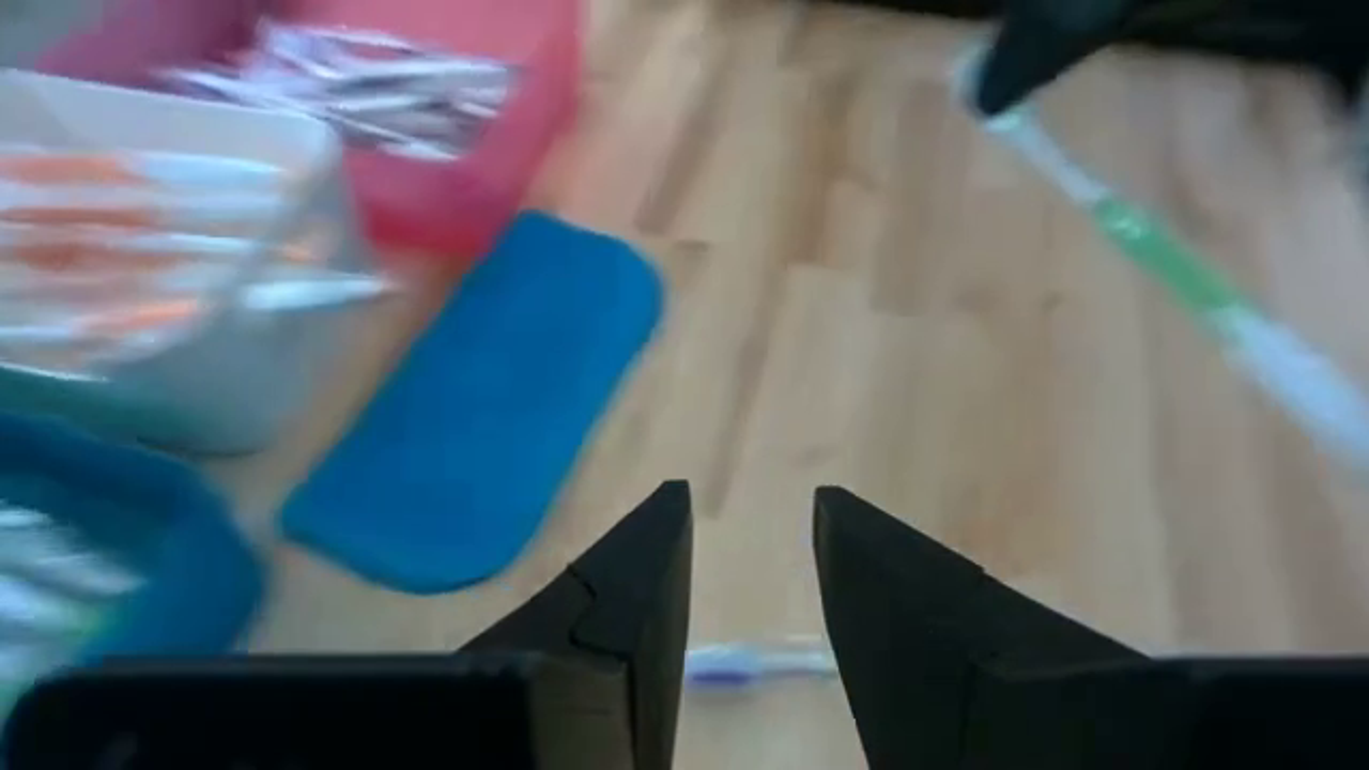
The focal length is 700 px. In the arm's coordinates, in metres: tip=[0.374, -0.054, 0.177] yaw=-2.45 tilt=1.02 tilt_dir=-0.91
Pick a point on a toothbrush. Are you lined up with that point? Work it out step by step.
Toothbrush: at (736, 664)
Spot straight below the gripper: (702, 741)
Offset right in the picture ≈ 0.012 m
Offset up in the picture ≈ 0.026 m
Picture right, in the arm's axes = (cos(yaw), sin(yaw)) = (cos(-2.45), sin(-2.45)) = (-0.770, -0.638)
Picture up, in the arm's axes = (-sin(yaw), cos(yaw)) = (0.638, -0.770)
Move = offset right * picture right + offset up * picture up = 0.012 * (-0.770, -0.638) + 0.026 * (0.638, -0.770) = (0.007, -0.028) m
Goal = tip + move = (0.374, -0.054) + (0.007, -0.028) = (0.381, -0.082) m
Distance to move = sqrt(0.007^2 + (-0.028)^2) = 0.029 m
Lined up (within 0.02 m)? 0.029 >= 0.02, so no
